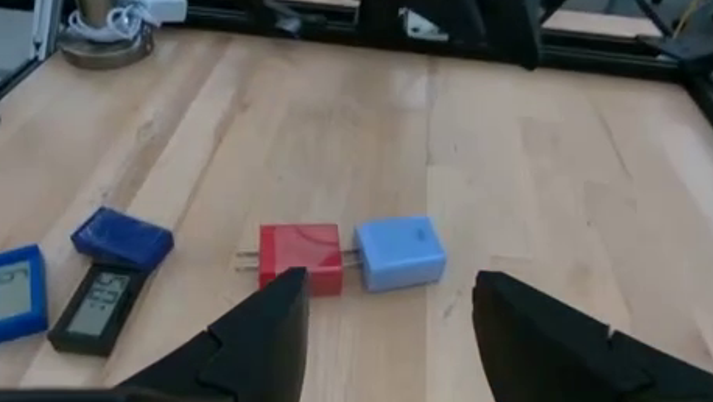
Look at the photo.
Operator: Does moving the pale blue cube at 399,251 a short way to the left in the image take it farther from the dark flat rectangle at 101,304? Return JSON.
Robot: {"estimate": "no"}
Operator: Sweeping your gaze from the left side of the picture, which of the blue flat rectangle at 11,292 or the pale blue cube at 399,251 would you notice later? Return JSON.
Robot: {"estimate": "the pale blue cube"}
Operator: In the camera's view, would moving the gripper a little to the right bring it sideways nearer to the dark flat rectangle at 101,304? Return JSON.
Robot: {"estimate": "no"}
